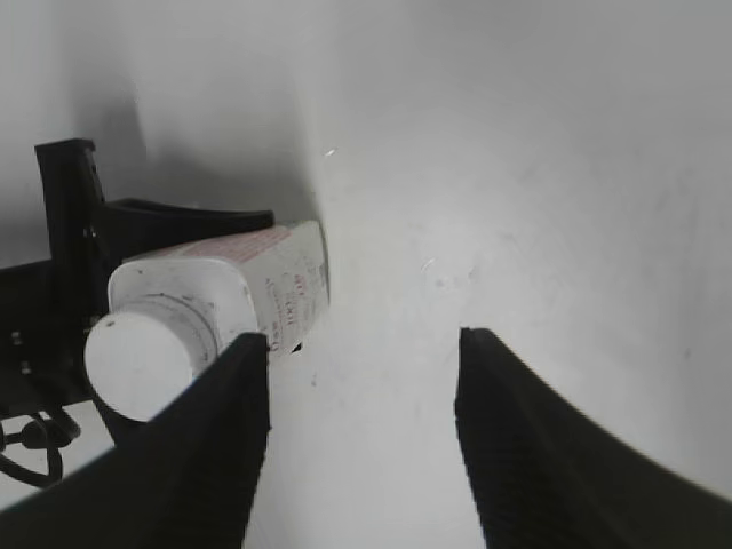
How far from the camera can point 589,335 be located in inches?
10.79

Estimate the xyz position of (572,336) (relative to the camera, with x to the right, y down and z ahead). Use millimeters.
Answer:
(100, 41, 276)

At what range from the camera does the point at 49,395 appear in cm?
22.3

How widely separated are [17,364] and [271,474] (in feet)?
0.530

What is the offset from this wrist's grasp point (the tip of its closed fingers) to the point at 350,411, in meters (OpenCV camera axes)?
(-0.009, 0.061, 0.185)

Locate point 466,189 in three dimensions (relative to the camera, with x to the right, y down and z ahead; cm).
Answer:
(4.6, -3.0, 26.5)

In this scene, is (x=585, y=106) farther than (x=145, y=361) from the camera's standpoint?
Yes

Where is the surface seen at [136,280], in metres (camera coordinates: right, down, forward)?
(-0.082, 0.010, 0.198)

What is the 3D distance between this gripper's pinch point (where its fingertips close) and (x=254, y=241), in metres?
0.116

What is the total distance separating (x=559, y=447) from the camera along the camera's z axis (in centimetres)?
7.6

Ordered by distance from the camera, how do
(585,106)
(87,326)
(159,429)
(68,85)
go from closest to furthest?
(159,429)
(87,326)
(585,106)
(68,85)

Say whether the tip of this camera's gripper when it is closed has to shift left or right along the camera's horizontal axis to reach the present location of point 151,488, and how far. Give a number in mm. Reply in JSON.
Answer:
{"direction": "left", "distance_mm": 25}

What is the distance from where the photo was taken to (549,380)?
284 millimetres

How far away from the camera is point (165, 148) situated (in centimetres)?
28.5

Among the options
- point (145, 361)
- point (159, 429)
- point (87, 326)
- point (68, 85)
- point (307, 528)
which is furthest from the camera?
point (307, 528)

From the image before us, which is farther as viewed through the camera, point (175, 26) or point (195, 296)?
point (175, 26)

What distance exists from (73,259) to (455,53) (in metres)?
0.184

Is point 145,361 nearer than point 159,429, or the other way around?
point 159,429

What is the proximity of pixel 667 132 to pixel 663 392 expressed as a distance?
0.411 feet

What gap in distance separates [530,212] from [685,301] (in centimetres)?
8.3

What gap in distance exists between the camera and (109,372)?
0.176m

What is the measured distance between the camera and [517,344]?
0.924 feet

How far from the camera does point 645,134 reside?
9.72 inches

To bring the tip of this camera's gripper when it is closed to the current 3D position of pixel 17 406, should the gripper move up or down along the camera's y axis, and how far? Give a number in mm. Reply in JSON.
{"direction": "down", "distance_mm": 35}

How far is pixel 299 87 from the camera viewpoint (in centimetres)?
26.5

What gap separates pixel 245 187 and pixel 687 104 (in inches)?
8.07

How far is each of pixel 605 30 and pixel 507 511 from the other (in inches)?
8.49
